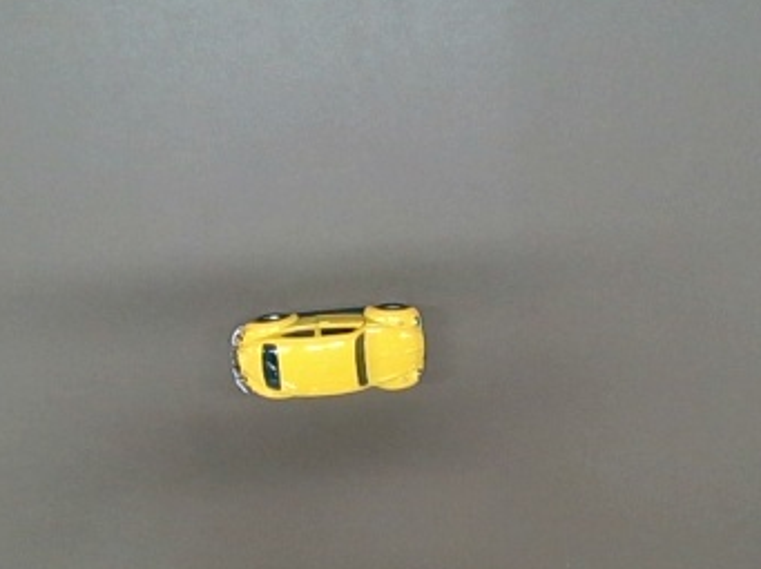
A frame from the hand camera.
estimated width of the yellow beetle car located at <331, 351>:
1.8 inches
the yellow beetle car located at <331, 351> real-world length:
4.2 inches
